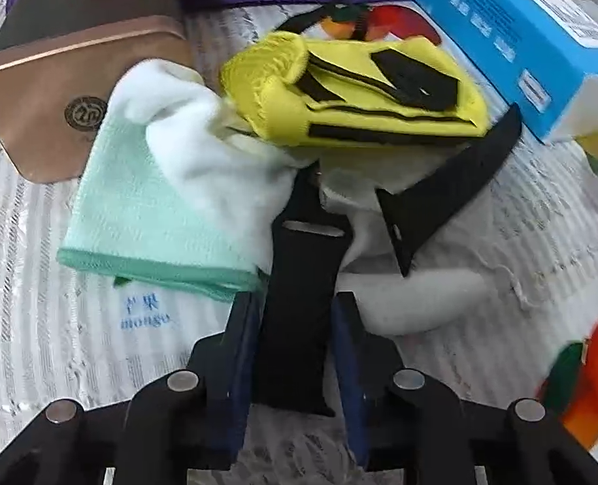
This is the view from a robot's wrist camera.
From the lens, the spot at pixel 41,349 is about 11.3 cm away.
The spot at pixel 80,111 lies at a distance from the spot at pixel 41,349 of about 8.5 cm.
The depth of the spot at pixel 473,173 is 14.8 cm.
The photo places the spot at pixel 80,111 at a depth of 12.2 cm.
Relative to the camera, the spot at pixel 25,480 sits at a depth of 5.1 cm.
